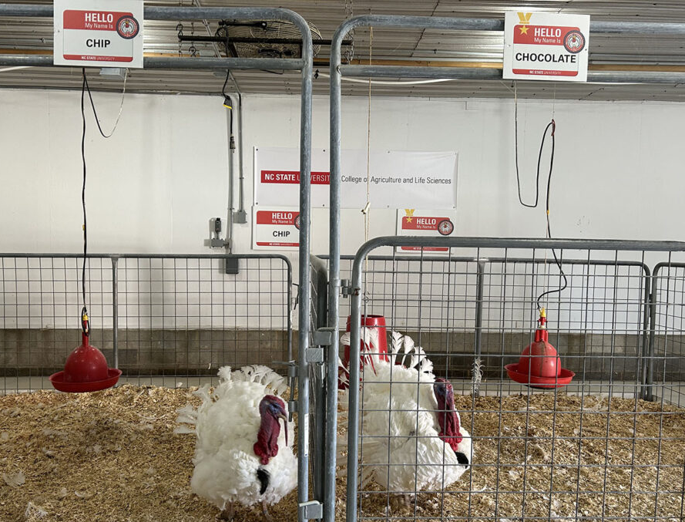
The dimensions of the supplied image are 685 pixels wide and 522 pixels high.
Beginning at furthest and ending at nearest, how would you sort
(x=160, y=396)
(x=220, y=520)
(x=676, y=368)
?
(x=676, y=368) → (x=160, y=396) → (x=220, y=520)

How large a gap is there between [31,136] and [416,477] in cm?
576

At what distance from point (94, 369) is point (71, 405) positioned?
6.27 ft

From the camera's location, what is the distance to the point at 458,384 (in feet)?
19.0

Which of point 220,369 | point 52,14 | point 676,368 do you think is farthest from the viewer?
point 676,368

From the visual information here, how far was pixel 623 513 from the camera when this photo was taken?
300 cm

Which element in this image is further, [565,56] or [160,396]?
[160,396]

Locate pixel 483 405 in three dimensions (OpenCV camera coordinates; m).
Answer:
(1.28, 1.31, 4.94)

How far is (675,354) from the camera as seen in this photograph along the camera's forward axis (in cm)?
596

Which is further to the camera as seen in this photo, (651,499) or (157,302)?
(157,302)

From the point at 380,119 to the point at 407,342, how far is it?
3.71 meters

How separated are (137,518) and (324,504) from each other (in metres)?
1.31

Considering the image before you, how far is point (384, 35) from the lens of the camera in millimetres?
4661

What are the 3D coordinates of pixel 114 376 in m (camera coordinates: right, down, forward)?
(-1.38, 0.70, 3.27)

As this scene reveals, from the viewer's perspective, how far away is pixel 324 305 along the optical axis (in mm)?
2305

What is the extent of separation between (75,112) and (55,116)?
0.72ft

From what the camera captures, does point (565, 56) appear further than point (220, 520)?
No

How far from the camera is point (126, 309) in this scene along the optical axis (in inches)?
231

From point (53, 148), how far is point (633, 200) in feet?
22.1

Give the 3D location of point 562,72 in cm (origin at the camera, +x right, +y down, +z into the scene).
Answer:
(86, -73, 217)

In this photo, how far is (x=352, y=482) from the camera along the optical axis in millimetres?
2165

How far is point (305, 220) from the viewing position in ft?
6.95

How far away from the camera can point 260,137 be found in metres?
6.31
